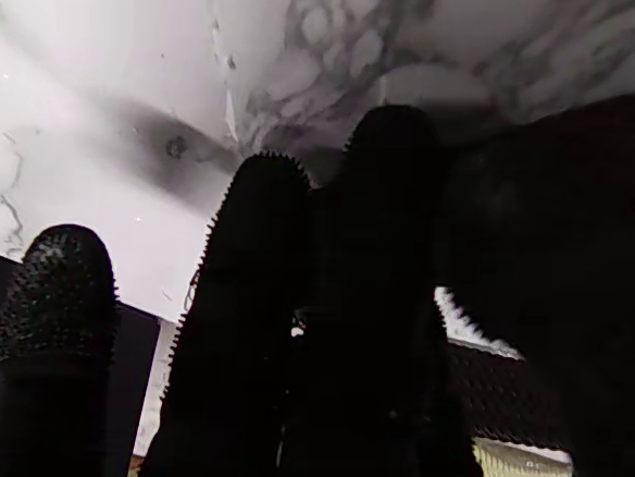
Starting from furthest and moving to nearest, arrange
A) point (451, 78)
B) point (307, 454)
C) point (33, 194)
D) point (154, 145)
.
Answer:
point (33, 194)
point (154, 145)
point (451, 78)
point (307, 454)

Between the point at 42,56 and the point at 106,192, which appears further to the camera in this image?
the point at 106,192

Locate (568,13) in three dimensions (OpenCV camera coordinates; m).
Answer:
(0.040, -0.036, 0.097)

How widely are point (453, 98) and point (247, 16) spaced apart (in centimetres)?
4.2

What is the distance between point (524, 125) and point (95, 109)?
0.090 metres

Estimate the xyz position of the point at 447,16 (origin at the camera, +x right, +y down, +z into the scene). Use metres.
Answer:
(0.021, -0.037, 0.099)

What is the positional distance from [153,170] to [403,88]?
0.065 meters

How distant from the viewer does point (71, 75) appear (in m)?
0.117

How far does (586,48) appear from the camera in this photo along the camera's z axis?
0.337 feet

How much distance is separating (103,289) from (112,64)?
44 millimetres

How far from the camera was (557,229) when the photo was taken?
0.076 m

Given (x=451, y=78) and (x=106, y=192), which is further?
(x=106, y=192)

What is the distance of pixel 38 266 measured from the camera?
0.354ft

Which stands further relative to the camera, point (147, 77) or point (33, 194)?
point (33, 194)

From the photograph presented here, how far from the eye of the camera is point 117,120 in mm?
129

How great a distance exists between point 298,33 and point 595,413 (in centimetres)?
7.5

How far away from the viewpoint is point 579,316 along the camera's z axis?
70 millimetres

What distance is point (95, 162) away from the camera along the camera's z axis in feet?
0.471

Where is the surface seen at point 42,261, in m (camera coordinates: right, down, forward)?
(-0.051, 0.004, 0.108)

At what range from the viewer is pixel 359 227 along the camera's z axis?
3.95 inches

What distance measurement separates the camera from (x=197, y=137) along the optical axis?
0.433 feet

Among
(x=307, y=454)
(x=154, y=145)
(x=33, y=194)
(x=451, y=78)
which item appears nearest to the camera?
(x=307, y=454)

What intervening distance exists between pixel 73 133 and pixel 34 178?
0.087 ft
